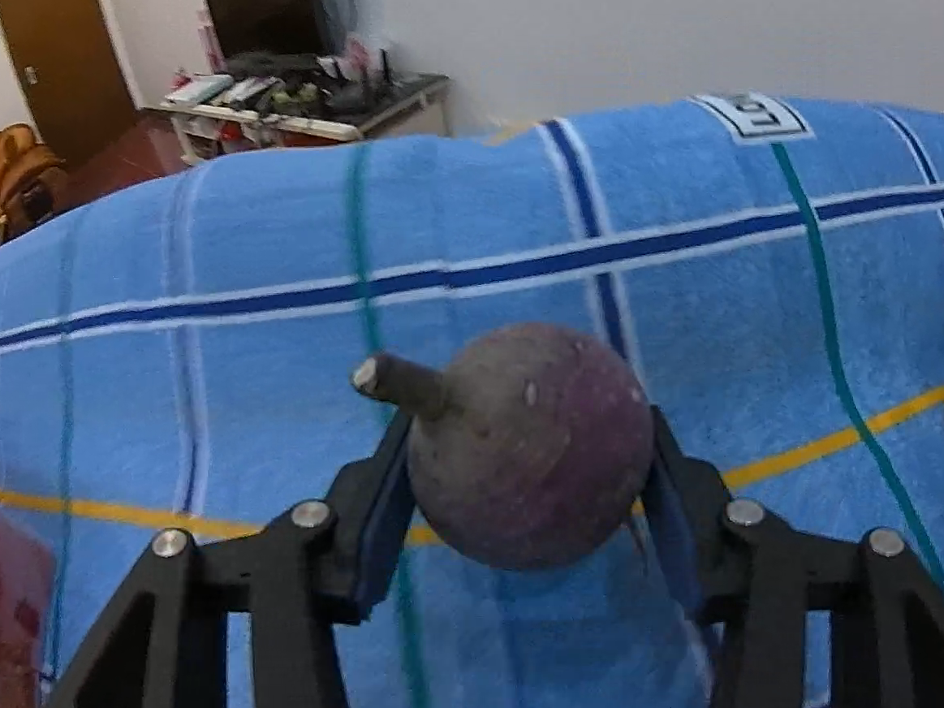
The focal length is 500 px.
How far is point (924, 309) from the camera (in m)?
0.161
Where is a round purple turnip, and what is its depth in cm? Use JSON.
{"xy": [530, 456], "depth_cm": 8.7}
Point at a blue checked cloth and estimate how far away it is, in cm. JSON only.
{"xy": [165, 347], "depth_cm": 16.1}
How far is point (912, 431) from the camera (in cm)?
14.1
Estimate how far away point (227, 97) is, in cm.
151.1
